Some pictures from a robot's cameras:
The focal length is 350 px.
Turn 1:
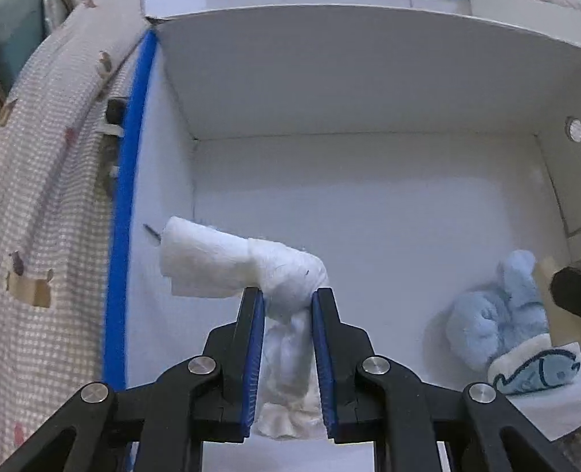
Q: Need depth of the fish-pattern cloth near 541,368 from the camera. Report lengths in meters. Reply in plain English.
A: 0.16 m.
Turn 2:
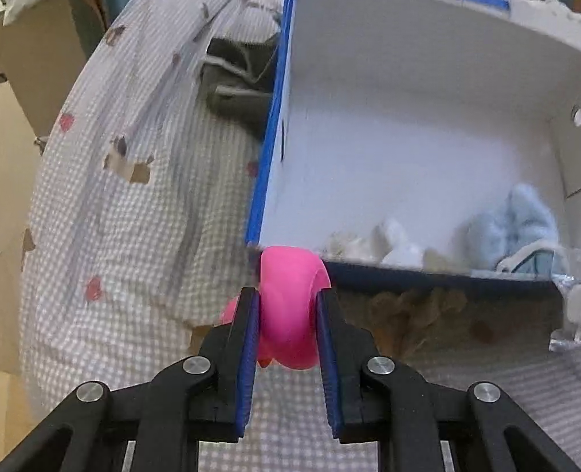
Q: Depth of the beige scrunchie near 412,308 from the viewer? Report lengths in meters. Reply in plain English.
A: I'd estimate 0.25 m.
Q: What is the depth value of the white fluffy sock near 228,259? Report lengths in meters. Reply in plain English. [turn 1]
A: The depth is 0.13 m.
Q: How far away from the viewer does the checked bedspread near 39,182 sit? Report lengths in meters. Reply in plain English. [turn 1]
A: Approximately 0.28 m.
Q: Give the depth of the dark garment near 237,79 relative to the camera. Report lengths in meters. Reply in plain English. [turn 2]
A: 0.38 m or so.
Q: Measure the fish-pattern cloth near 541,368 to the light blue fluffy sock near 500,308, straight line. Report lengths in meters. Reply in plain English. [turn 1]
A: Looks like 0.05 m.
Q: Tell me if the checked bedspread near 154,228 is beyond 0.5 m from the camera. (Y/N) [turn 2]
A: N
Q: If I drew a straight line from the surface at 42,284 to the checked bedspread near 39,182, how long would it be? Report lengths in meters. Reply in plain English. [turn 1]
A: ~0.10 m
